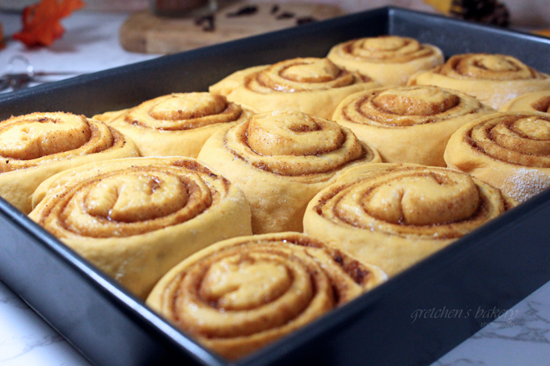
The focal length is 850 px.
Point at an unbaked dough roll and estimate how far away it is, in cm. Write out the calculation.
Location: (258, 289)
Edge pixels: (153, 309), (378, 268)
Apparent size = sqrt((378 - 153)**2 + (309 - 268)**2) = 229 px
Actual size ~ 8.0 cm
Depth = focal length * actual size / apparent size = 850 * 8.0 / 229 = 29.7 cm
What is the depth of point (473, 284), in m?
0.32
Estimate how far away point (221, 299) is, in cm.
29.2
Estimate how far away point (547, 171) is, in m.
0.38
